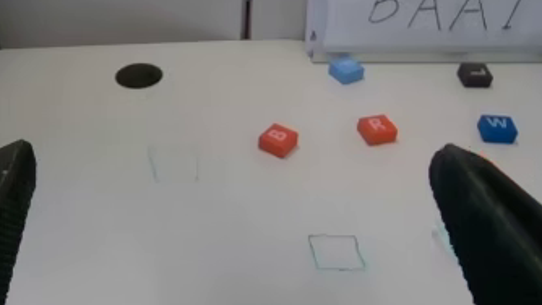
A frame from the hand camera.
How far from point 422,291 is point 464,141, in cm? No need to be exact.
I get 21 cm.

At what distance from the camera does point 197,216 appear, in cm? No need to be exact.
It's 47 cm away.

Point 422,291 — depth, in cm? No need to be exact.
It's roughly 43 cm from the lens.

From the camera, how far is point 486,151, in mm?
Roughly 579 mm from the viewpoint.

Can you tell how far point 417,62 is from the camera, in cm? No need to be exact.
Approximately 71 cm.

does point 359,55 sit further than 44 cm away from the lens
yes

